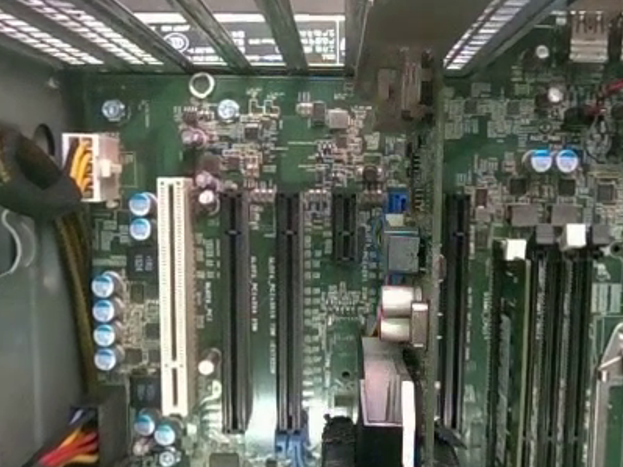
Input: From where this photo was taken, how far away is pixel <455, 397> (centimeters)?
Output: 23.0
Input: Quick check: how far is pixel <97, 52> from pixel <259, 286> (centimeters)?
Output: 9.7
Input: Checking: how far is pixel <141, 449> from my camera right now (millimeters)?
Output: 228
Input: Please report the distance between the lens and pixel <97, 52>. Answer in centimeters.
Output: 19.7
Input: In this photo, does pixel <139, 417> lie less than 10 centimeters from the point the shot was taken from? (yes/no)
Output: no
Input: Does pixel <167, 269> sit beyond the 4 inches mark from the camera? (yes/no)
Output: yes
